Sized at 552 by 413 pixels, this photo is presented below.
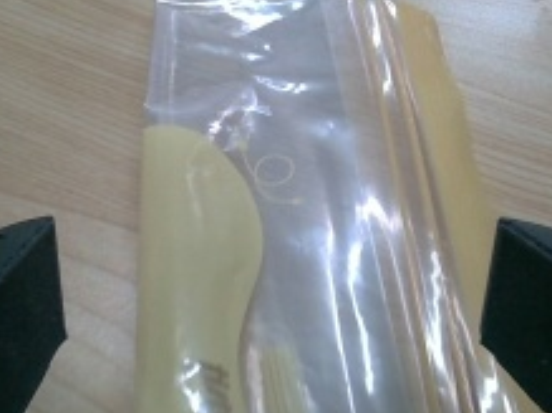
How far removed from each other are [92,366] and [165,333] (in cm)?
2.0

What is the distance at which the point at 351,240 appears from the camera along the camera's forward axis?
143 mm

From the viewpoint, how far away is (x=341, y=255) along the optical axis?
0.463ft

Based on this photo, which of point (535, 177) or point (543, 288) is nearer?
point (543, 288)

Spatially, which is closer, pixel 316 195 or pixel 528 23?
pixel 316 195

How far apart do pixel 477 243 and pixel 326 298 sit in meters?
0.045

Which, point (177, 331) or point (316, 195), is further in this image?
point (316, 195)

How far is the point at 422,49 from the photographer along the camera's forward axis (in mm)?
185

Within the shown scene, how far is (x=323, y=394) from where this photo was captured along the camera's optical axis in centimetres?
12.2

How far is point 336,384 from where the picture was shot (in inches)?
4.88

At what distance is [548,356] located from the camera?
8.3 centimetres

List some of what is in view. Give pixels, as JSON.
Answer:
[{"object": "clear zip-top plastic packet", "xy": [321, 265]}]

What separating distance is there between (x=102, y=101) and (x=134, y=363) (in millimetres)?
85

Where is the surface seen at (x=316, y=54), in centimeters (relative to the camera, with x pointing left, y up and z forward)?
(-1.2, 4.8, 17.7)

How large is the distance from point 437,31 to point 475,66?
0.73 inches

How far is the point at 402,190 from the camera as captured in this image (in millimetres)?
153

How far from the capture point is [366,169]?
155 millimetres

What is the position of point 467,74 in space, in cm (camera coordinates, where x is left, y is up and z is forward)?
(-6.1, 4.2, 18.2)
